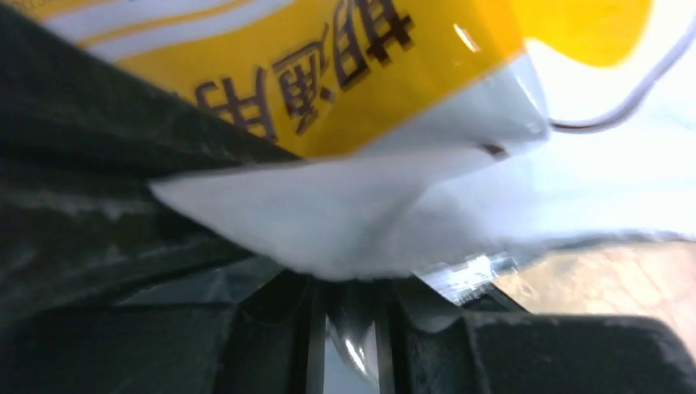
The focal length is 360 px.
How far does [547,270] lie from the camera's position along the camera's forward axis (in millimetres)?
377

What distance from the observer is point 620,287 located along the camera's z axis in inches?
15.02

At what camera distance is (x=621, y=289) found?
38.3cm

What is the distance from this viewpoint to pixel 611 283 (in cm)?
38.0

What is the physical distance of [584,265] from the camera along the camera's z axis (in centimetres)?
37.1
